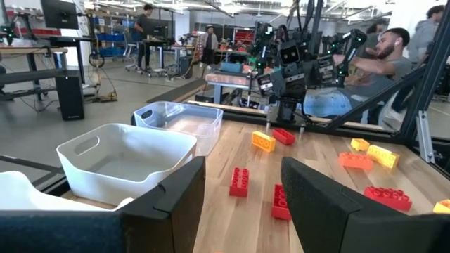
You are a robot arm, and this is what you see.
For the red block at 389,197 to come late in a sideways sweep across the picture, which side should the sweep start on, right or left?

Left

If the camera image were mistakenly flipped horizontally, would the red block at 389,197 appear to the right or left of the gripper?

Left

